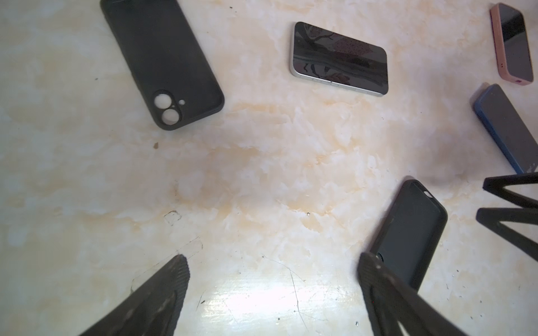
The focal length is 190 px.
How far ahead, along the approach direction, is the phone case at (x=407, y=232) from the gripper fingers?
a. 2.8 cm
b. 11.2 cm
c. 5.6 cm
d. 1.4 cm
b. 11.2 cm
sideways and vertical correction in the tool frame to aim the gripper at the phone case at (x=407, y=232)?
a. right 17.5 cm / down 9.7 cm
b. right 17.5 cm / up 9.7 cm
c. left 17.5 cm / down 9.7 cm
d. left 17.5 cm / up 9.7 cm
a. right 17.5 cm / down 9.7 cm
